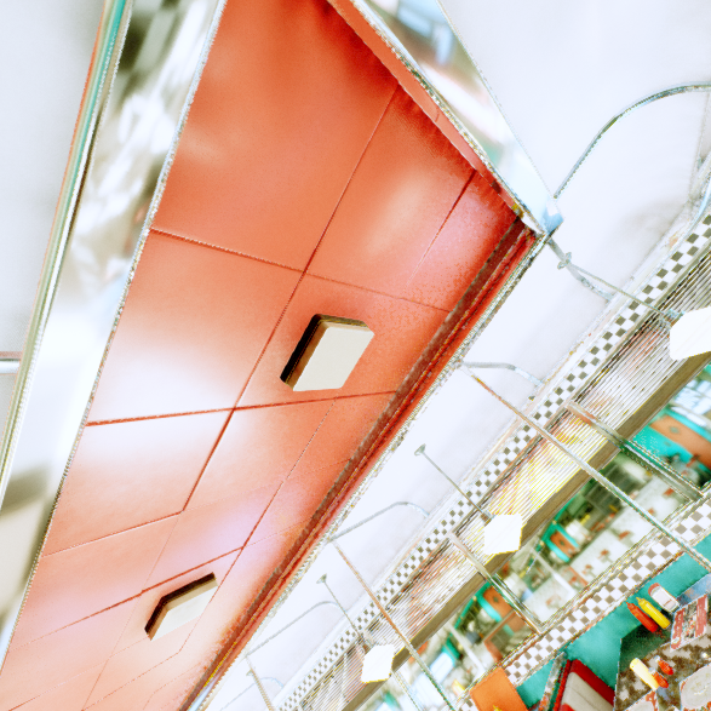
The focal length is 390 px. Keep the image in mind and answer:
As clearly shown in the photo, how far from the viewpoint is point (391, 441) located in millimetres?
2695

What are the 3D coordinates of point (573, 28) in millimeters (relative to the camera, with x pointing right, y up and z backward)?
(775, 1163, -1372)

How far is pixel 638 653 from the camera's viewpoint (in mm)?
3057

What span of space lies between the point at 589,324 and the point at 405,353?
2226 mm

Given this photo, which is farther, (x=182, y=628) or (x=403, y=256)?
(x=182, y=628)

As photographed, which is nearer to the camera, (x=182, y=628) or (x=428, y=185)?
(x=428, y=185)

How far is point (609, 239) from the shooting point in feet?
10.9

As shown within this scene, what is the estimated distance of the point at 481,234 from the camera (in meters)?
2.10

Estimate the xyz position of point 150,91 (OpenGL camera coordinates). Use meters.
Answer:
(-0.34, 0.44, -0.65)

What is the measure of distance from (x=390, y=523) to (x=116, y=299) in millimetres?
4513

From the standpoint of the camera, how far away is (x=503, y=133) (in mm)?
1331

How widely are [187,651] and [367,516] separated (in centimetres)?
187

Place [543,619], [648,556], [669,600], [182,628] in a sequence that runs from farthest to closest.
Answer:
[543,619], [648,556], [669,600], [182,628]

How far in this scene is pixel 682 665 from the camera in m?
2.53

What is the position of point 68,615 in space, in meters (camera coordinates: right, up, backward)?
(-1.33, -1.21, -1.81)

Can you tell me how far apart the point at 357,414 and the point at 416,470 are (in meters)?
1.88

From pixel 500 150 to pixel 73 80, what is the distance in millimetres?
1264

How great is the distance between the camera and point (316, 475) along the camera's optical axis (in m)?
2.71

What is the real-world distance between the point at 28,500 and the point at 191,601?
1818 millimetres

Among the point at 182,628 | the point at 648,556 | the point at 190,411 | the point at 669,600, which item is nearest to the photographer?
the point at 190,411

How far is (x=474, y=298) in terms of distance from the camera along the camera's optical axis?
2.39 m

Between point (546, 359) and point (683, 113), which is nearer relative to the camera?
point (683, 113)

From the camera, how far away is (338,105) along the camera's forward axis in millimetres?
1104
